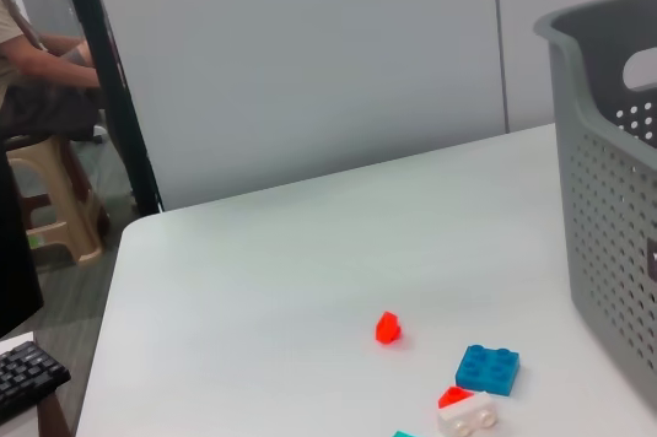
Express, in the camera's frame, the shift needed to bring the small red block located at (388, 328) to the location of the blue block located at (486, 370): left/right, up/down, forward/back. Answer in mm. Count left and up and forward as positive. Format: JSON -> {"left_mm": -50, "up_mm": -15, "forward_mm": -56}
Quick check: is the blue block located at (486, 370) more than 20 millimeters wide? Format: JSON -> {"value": true}
